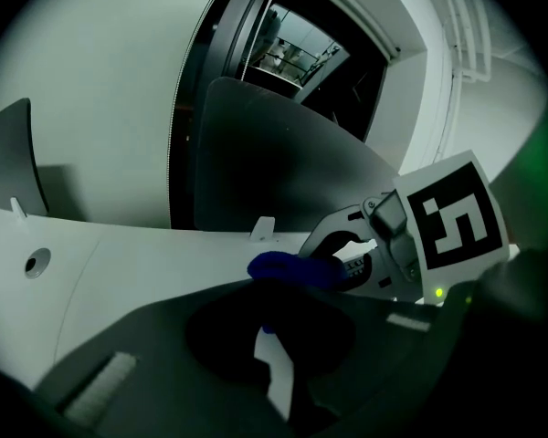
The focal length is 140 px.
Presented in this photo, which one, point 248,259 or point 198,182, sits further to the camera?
point 248,259

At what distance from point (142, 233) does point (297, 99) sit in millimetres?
1538

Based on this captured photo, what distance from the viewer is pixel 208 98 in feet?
0.395

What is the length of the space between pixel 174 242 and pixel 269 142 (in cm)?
23.3

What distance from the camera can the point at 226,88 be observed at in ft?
0.394

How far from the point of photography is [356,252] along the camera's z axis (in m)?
0.375

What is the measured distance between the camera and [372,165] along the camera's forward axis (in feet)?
0.978

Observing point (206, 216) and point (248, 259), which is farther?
point (248, 259)

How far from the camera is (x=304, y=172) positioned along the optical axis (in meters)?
0.239

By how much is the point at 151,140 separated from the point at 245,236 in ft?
1.101

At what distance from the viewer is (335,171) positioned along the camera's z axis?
264mm

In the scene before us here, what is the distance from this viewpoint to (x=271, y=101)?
14.8 cm

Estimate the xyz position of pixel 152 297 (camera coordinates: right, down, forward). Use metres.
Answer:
(-0.160, 0.108, 0.132)

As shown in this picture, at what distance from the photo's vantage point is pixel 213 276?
19.6cm

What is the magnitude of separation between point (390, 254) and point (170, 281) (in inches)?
10.41

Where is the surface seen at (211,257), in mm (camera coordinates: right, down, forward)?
(-107, 68, 220)

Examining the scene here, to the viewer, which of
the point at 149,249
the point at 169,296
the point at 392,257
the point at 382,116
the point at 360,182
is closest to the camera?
the point at 392,257
